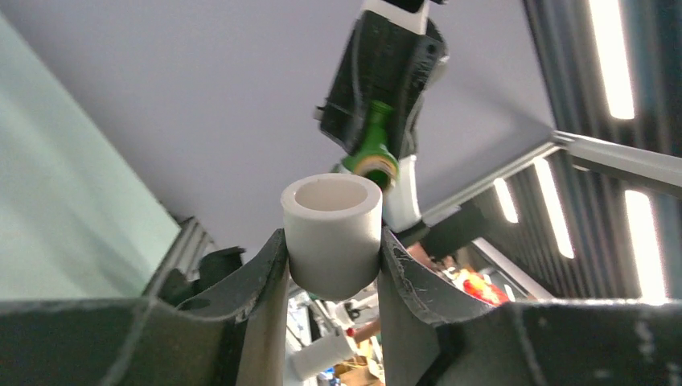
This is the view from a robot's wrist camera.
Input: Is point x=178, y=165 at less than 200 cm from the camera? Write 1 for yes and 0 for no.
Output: 1
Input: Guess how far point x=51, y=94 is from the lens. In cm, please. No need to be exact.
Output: 58 cm.
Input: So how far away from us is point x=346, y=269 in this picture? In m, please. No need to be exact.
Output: 0.11 m.
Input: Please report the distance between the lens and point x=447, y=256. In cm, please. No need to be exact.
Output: 100 cm.
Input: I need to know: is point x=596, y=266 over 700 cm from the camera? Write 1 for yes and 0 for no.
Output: 0
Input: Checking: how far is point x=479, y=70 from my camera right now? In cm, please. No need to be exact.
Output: 82 cm.
